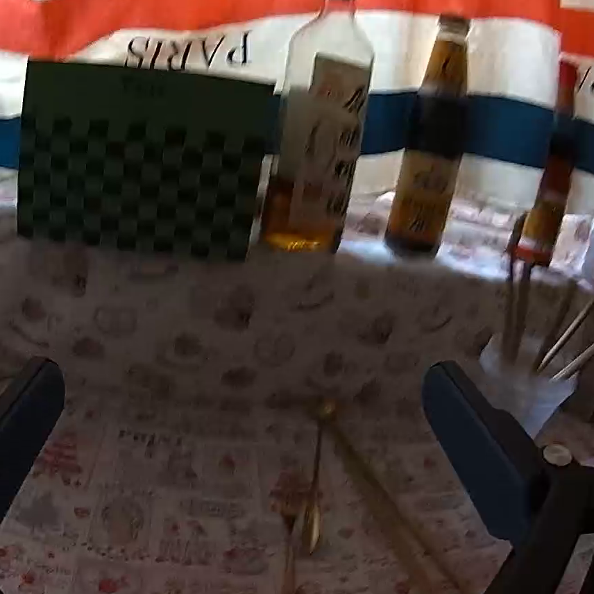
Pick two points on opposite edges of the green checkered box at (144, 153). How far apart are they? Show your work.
Real size ≈ 12.4 cm
Edges: (134, 249), (153, 70)
Size in the image = √((153 − 134)² + (249 − 70)²) = 180 px
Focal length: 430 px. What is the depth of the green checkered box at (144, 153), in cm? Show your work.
Depth = focal length × real size / size in the image = 430 × 12.4 / 180 = 29.6 cm
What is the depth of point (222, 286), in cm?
32.9
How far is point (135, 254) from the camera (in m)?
0.315
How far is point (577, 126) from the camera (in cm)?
37.8
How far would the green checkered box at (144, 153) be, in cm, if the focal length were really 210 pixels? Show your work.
Depth = focal length × real size / size in the image = 210 × 12.4 / 180 = 14.5 cm
